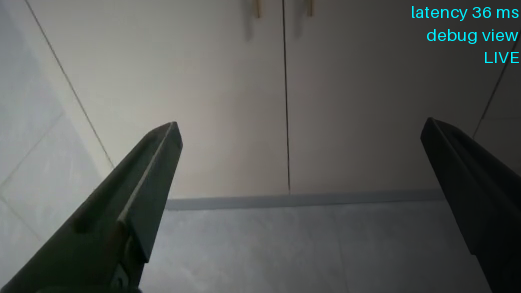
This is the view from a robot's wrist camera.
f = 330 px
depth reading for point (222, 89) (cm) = 59.9
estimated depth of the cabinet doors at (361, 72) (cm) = 56.9
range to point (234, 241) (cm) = 83.9
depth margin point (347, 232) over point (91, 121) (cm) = 17.6
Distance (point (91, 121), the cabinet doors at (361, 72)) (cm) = 52.6
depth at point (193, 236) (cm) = 85.8
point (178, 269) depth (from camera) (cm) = 78.7
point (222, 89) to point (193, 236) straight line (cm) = 43.9
